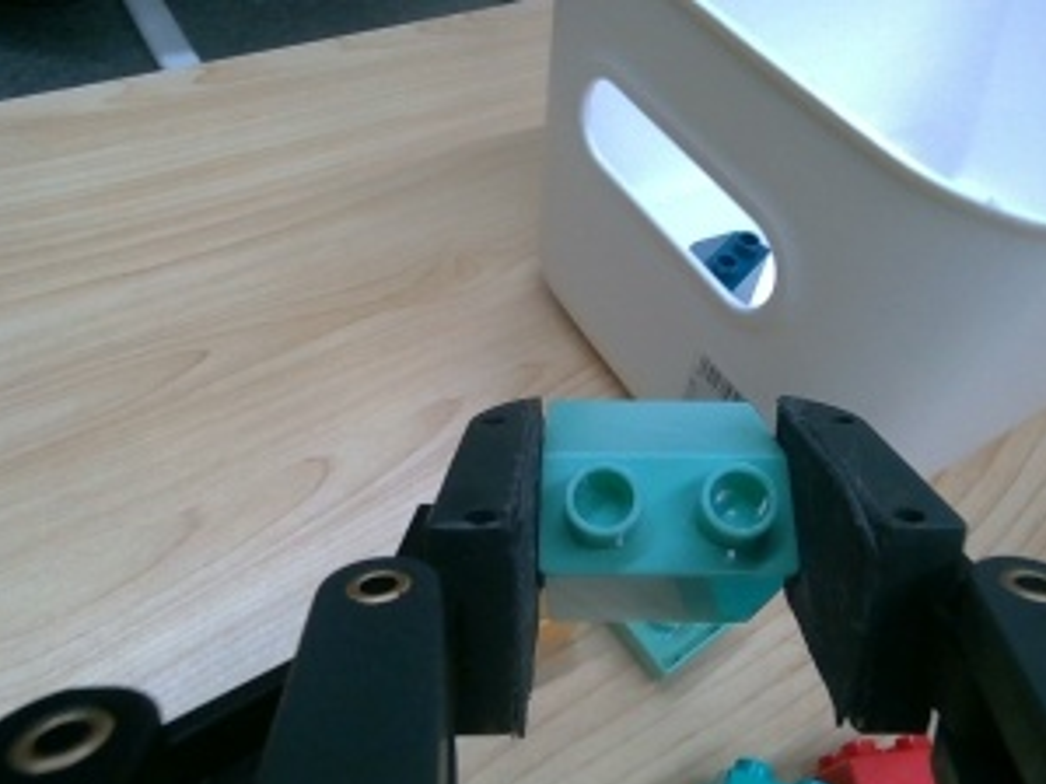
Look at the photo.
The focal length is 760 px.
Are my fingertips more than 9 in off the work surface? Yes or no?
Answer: No
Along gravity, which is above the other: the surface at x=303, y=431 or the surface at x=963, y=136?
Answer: The surface at x=963, y=136
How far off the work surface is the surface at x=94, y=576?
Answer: Approximately 0.0 in
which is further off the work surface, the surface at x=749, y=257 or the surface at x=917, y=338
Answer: The surface at x=917, y=338
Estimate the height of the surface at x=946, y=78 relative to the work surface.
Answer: Approximately 1.9 in
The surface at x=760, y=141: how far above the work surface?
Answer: Approximately 5.2 in
